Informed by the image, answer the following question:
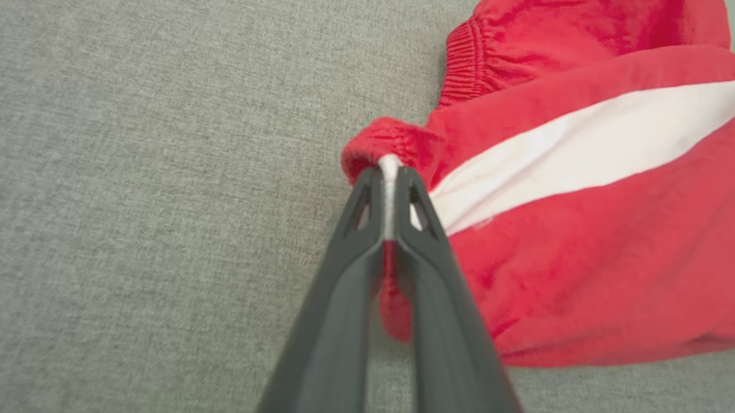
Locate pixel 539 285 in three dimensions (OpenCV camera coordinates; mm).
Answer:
(57, 26, 133)

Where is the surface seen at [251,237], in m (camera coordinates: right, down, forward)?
(-0.039, 0.010, 0.136)

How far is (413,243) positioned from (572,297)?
3.19 inches

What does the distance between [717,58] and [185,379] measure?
27.0 cm

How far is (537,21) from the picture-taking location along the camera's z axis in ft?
0.664

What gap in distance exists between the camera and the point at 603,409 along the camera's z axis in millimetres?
151

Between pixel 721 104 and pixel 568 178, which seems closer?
pixel 568 178

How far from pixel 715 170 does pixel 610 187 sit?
0.049 meters

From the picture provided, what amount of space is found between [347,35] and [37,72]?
12.7 centimetres

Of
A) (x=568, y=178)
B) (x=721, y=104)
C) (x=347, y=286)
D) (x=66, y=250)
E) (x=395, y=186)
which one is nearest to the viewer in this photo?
(x=347, y=286)

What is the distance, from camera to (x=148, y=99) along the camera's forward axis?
0.145 meters

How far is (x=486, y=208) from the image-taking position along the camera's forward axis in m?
0.137

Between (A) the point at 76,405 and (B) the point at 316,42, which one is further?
(B) the point at 316,42

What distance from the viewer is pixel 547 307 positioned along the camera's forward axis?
13.1 centimetres

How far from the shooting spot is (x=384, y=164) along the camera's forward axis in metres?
0.099

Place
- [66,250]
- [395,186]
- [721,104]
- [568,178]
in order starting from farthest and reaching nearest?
[721,104] > [568,178] > [66,250] > [395,186]

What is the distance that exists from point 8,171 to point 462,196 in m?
0.146

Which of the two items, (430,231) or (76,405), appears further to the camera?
(76,405)

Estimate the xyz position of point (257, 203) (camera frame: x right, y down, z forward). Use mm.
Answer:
(-39, -2, 141)

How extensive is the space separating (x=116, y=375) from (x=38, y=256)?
0.137 feet

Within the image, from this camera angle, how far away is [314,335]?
0.063m

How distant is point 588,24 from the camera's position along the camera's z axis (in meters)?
0.211

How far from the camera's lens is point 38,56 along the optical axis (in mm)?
140
